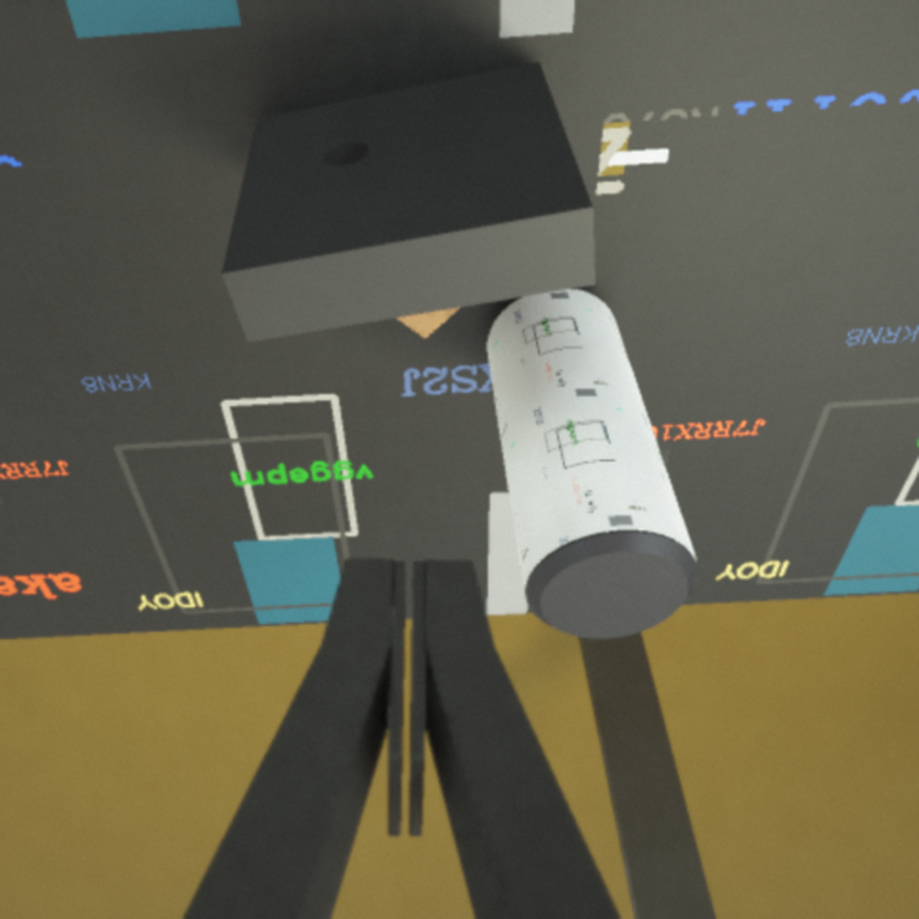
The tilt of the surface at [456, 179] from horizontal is 90 degrees.
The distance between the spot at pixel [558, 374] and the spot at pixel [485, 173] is 3.5 inches.
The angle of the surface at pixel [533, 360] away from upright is 0 degrees.
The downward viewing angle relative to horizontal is 45 degrees.
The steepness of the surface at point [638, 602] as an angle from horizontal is 0 degrees.
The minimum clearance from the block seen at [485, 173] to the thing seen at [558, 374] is 2.4 inches.
